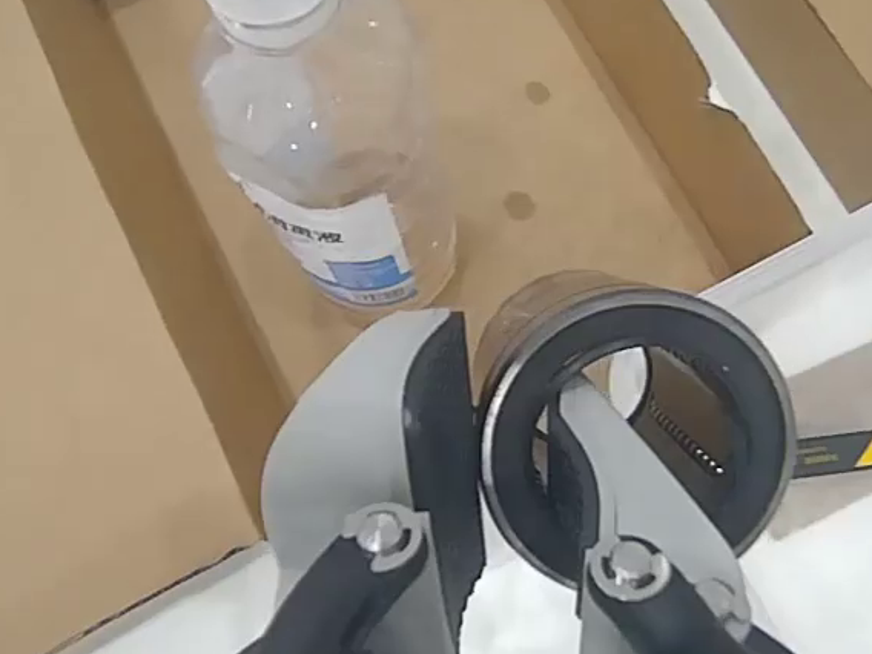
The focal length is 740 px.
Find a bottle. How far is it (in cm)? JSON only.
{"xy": [307, 57], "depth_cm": 17.5}
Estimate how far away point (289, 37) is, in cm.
16.4
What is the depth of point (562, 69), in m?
0.34
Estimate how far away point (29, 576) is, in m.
0.25
